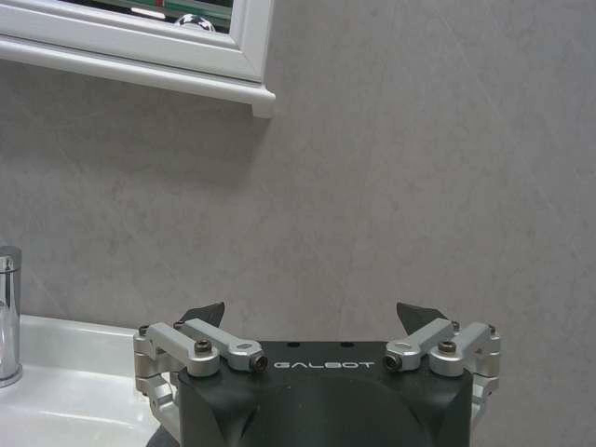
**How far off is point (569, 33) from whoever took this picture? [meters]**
0.567m

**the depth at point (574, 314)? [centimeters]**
63.2cm

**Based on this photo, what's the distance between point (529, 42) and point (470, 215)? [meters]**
0.285m

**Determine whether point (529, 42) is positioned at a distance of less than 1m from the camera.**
Yes

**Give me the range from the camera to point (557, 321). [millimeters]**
632mm

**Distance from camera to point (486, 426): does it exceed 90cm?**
No

